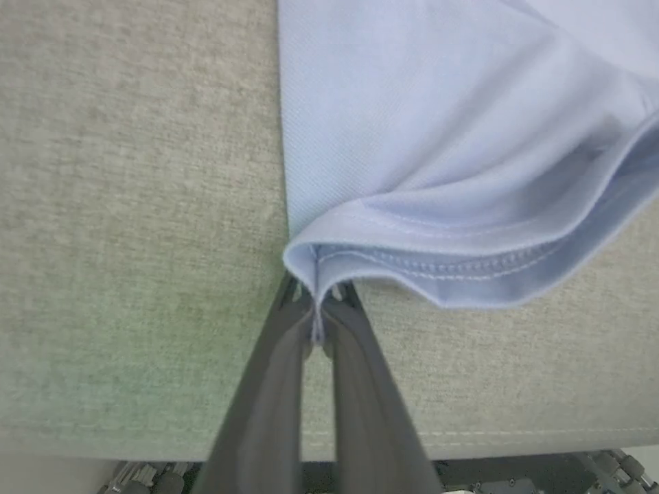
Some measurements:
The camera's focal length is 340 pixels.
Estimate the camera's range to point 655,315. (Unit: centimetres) 14.8cm
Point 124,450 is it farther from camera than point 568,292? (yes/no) no
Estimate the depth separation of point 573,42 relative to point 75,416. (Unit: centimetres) 3.2cm
